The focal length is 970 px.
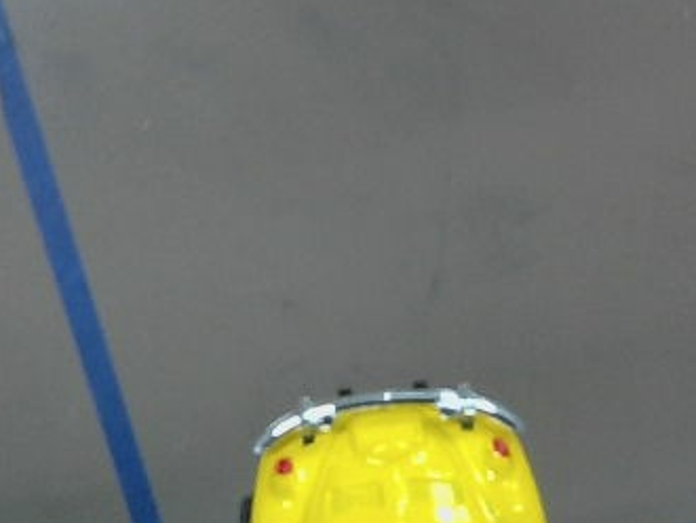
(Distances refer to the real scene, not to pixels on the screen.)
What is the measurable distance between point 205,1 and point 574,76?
0.380 feet

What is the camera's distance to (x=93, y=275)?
1.043 feet

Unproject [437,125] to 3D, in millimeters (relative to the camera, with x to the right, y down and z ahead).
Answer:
(28, -42, 309)

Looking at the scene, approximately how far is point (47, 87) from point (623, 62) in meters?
0.179

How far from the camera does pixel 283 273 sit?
31.7 cm

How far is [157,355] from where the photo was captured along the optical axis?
321mm

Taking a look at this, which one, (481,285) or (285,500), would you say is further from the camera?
(481,285)

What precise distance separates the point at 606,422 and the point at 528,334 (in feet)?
0.133

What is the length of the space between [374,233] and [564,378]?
0.079m

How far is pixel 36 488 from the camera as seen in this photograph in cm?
32.9

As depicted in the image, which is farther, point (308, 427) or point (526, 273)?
point (526, 273)

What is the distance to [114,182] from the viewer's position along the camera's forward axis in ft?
1.027

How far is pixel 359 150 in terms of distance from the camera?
0.310 metres

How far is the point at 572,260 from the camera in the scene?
0.314m

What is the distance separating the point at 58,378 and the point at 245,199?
88 mm

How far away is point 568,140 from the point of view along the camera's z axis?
0.308 meters

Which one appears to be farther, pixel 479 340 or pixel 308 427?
pixel 479 340

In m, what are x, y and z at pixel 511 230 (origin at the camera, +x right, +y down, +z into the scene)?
(0.052, -0.010, 0.313)

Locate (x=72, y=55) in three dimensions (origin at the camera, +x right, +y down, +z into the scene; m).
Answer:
(-0.085, -0.064, 0.307)

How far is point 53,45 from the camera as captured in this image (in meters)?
0.307

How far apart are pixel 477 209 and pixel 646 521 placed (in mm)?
122
